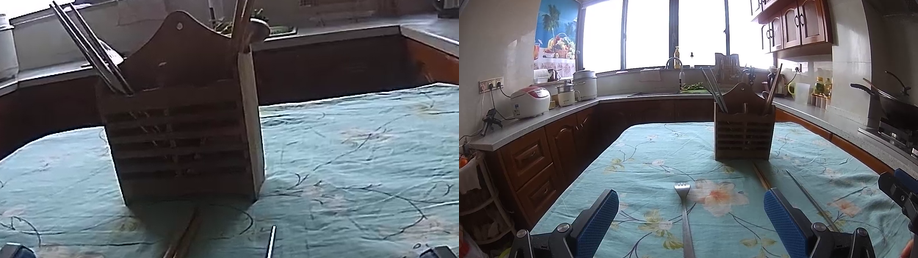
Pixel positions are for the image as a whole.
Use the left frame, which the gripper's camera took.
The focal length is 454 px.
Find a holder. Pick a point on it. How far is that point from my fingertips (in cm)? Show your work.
Where the fingertips would meet: pixel (226, 240), depth ≈ 12.9 cm
Holder: pixel (189, 146), depth ≈ 42.9 cm
Ahead = object depth - fingertip depth = 42.9 - 12.9 = 30.0 cm
Right of the fingertips ≈ -3.3 cm
Down from the fingertips ≈ -0.8 cm
Distance = √(ahead² + right² + down²) = √(30.0² + (-3.3)² + (-0.8)²) = 30.2 cm
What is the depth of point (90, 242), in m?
0.385
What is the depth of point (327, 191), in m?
0.410
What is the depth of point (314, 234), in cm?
33.9
